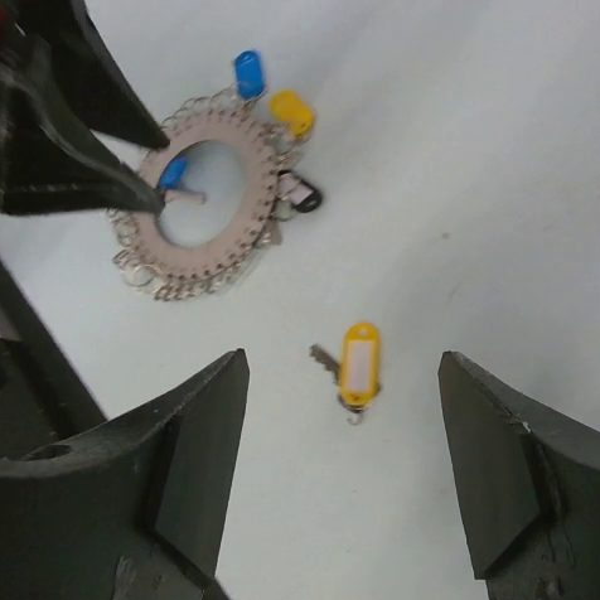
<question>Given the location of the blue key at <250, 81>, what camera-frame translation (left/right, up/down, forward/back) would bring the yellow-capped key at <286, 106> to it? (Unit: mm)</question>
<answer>31 mm to the left, 28 mm up, 19 mm forward</answer>
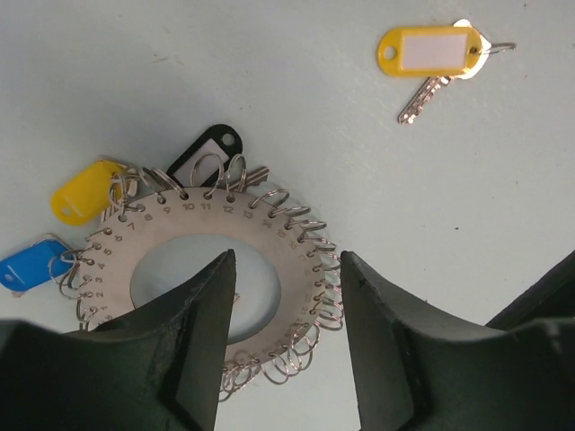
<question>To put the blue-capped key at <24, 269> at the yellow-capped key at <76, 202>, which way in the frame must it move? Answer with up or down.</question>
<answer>Up</answer>
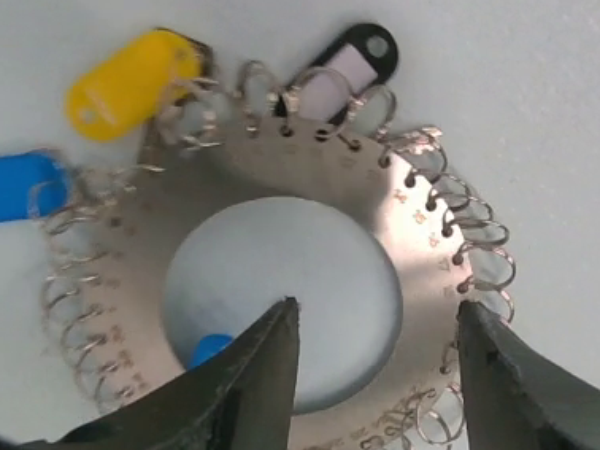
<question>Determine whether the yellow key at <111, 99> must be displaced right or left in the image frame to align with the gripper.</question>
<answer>Right</answer>
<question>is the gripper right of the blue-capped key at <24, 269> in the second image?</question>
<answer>Yes</answer>
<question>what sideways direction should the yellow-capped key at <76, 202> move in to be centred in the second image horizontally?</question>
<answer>Right</answer>
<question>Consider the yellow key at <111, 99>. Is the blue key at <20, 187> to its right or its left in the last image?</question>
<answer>Left</answer>
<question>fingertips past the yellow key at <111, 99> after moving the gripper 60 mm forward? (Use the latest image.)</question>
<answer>No</answer>
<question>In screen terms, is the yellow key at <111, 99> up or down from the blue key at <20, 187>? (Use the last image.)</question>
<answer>Up</answer>
